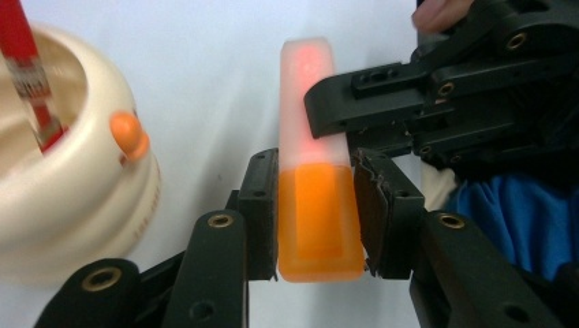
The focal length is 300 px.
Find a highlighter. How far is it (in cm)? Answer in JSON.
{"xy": [318, 222], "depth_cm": 7.8}
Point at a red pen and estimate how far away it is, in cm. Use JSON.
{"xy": [17, 41], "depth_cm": 11.6}
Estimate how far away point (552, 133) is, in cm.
12.4
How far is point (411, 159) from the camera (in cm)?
25.7
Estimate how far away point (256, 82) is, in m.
0.26
